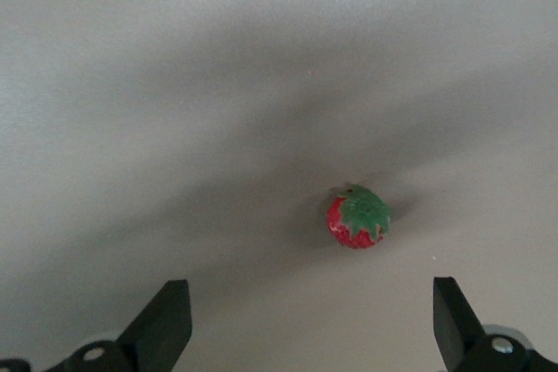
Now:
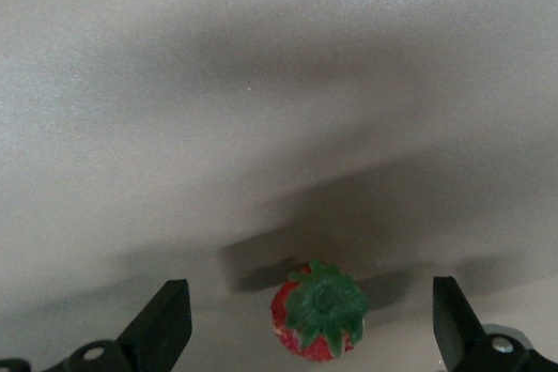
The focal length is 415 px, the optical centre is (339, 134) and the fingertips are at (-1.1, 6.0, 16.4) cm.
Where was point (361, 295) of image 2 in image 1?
[385, 204]
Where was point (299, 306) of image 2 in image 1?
[348, 211]
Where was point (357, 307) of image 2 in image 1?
[384, 211]
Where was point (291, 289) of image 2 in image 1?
[341, 201]
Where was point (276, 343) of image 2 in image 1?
[328, 238]
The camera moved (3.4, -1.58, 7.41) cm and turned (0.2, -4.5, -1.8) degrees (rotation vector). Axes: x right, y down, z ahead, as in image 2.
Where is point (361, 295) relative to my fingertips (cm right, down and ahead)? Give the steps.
Same point in image 1: (385, 204)
Lens distortion: small
Corrected for the turn = (385, 204) rotated by (-0.2, 4.5, 1.8) degrees = (416, 208)
Shift in y = 208 − 295 = -87 px
Pixels from centre = 208 − 134 = 74 px
Depth = (focal length × move down − pixels from centre × move ahead) / shift = (415 × (-1.58) − 74 × 7.41) / (-87) = (-655.7 − 548.34) / (-87) = -1204.04 / (-87) = 13.8 cm
Right of the camera = (x − centre x) × depth / focal length = (361 − 339) × 13.8 / 415 = 0.7 cm
Down from the camera = (y − centre y) × depth / focal length = (295 − 134) × 13.8 / 415 = 5.4 cm
Offset = (right, down, depth) − fingertips = (0.7, 5.4, 13.8) − (-1.1, 6.0, 16.4) = (1.8, -0.6, -2.6) cm
If I closed now, would that point be between the fingertips? maybe
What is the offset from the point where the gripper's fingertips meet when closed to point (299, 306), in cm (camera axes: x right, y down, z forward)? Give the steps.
Same point in image 1: (348, 211)
Lens distortion: small
Corrected for the turn = (348, 211) rotated by (-0.2, 4.5, 1.8) degrees = (378, 214)
Shift in y = 214 − 306 = -92 px
Pixels from centre = 214 − 134 = 80 px
Depth = (focal length × move down − pixels from centre × move ahead) / shift = (415 × (-1.58) − 80 × 7.41) / (-92) = (-655.7 − 592.8) / (-92) = -1248.5 / (-92) = 13.6 cm
Right of the camera = (x − centre x) × depth / focal length = (299 − 339) × 13.6 / 415 = -1.3 cm
Down from the camera = (y − centre y) × depth / focal length = (306 − 134) × 13.6 / 415 = 5.6 cm
Offset = (right, down, depth) − fingertips = (-1.3, 5.6, 13.6) − (-1.1, 6.0, 16.4) = (-0.2, -0.4, -2.8) cm
If I closed now, would that point be between the fingertips? maybe
